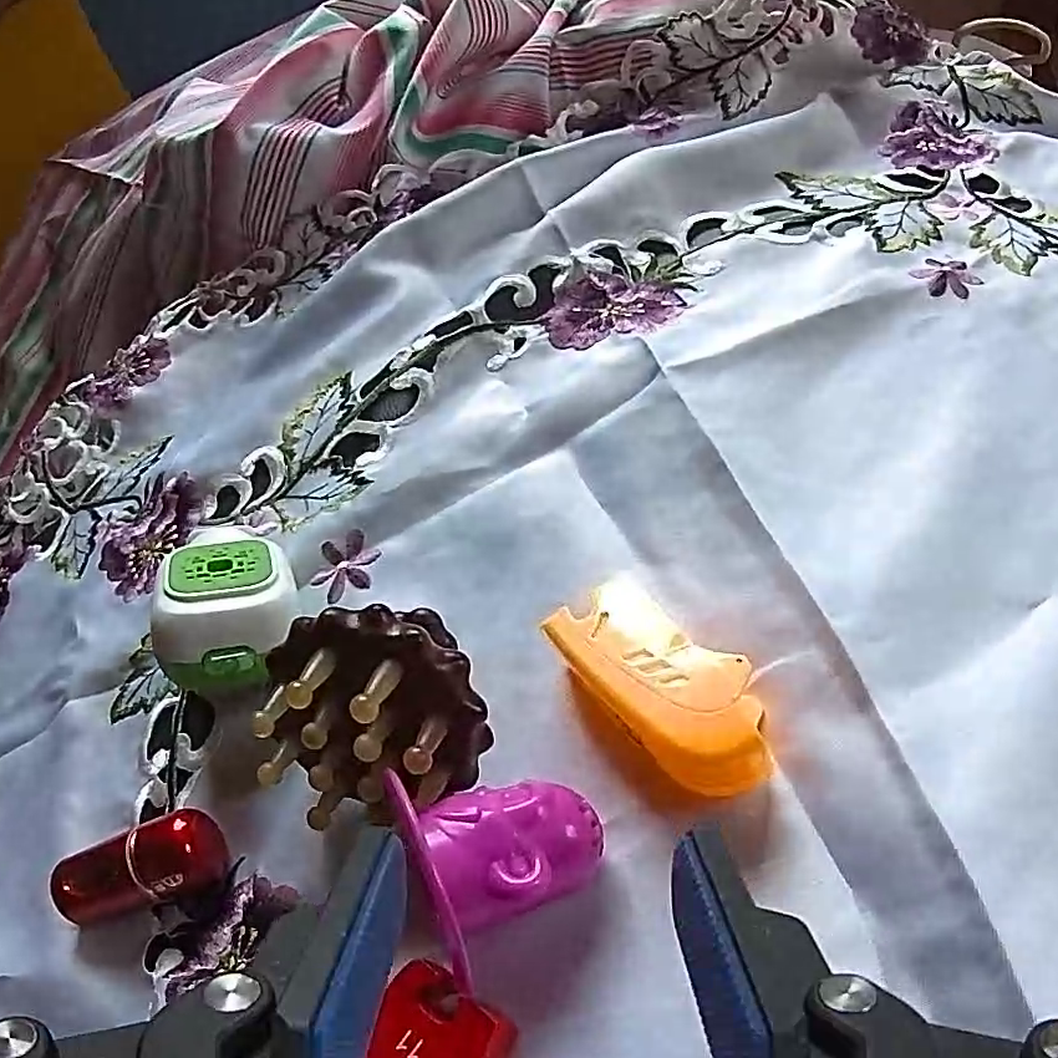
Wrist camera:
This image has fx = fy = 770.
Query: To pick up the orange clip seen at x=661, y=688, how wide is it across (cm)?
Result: 2.8 centimeters
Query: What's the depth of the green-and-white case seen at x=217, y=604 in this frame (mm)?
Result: 221 millimeters
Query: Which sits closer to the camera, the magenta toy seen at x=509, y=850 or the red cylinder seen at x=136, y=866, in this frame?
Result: The magenta toy
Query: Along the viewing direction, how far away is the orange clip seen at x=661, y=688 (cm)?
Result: 18.1 centimeters
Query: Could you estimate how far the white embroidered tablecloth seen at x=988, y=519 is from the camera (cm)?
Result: 19.5 centimeters
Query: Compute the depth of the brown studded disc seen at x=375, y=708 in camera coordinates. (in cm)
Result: 17.2 centimeters
